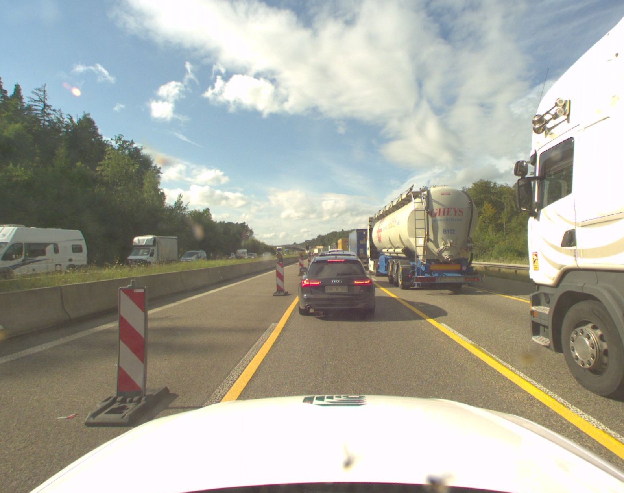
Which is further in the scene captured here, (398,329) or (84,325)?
(84,325)

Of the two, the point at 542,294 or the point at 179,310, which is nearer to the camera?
the point at 542,294

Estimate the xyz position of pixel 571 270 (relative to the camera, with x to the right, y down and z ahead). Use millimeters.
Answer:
(3134, 286, 4462)

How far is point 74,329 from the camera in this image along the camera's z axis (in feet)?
26.4

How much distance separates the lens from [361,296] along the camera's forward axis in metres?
8.54

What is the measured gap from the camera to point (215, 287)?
57.1 feet

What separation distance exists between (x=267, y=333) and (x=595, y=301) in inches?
203

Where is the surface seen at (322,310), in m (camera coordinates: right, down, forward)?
(0.28, 1.52, 9.15)

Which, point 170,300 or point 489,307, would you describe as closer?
point 489,307

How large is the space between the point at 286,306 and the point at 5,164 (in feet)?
175

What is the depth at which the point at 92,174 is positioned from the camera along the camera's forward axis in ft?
163

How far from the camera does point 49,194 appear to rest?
40.5 m

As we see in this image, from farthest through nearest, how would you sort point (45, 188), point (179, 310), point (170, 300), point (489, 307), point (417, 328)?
point (45, 188) > point (170, 300) > point (179, 310) > point (489, 307) > point (417, 328)

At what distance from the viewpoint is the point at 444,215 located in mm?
12773

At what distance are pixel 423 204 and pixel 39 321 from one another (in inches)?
434

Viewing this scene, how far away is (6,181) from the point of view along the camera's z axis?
38.4 metres

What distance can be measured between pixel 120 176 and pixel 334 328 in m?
50.9

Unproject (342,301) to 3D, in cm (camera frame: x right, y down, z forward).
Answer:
(69, 121, 841)

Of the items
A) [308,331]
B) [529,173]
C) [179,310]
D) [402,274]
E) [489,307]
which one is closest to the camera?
[529,173]

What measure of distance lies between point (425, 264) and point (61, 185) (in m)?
43.8

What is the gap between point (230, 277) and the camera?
22.9 meters

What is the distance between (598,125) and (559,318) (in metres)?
2.18

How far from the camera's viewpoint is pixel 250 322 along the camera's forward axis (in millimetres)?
8431
